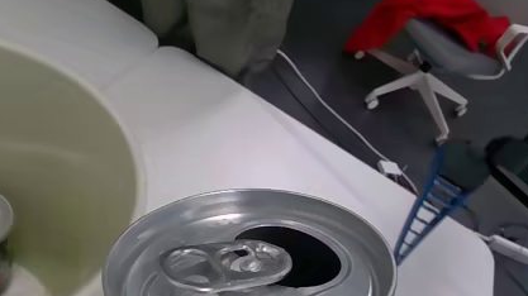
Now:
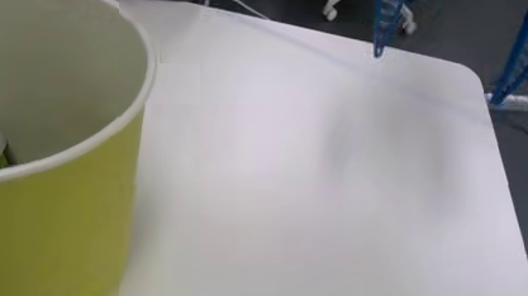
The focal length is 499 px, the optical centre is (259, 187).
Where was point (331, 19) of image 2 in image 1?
[370, 108]
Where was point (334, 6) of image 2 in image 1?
[378, 97]
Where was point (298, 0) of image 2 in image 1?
[345, 78]
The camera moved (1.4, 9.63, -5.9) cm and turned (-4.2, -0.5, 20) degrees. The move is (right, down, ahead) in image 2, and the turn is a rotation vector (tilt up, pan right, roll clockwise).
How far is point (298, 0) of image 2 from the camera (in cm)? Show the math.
Match in image 1: (345, 78)
Lens distortion: small
Corrected for the turn = (345, 78) rotated by (4.2, 0.5, -20) degrees = (301, 15)
Parallax in y = 15 - 0 = 15 px
Pixels from centre = 15 - 187 = -172 px
Depth = (focal length × move down - pixels from centre × move ahead) / parallax = (499 × 9.63 - (-172) × (-5.9)) / 15 = (4805.37 - 1014.8) / 15 = 3790.57 / 15 = 252.7 cm
